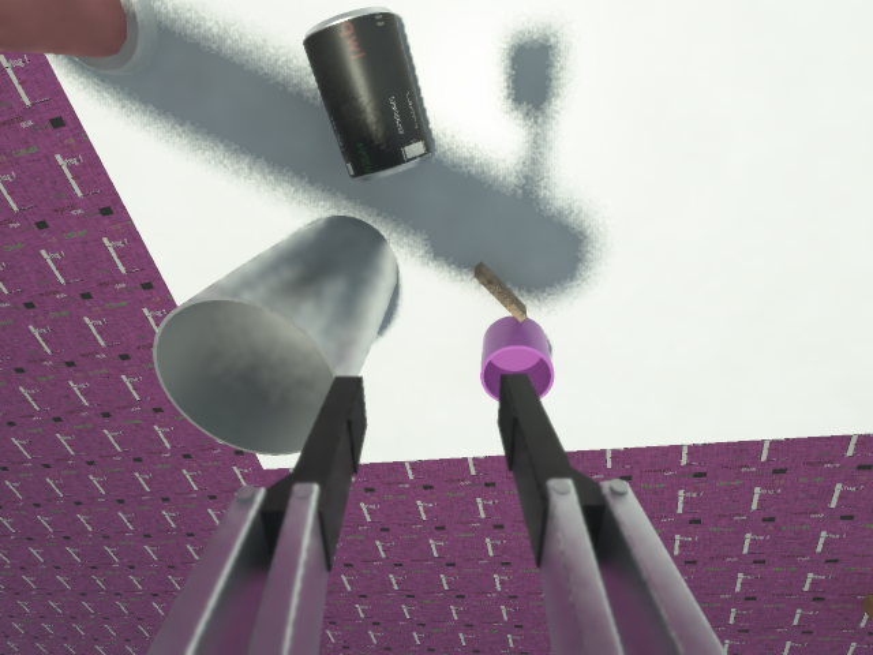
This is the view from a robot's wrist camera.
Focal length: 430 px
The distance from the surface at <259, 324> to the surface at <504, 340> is 0.233 metres.
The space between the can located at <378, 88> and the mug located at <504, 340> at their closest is 0.183 metres.
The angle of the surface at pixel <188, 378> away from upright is 0 degrees.
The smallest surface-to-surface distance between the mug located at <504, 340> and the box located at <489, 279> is 0.005 metres.
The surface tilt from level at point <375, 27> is 45 degrees.
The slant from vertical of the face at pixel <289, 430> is 0 degrees.
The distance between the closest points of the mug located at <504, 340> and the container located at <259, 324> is 0.108 metres.
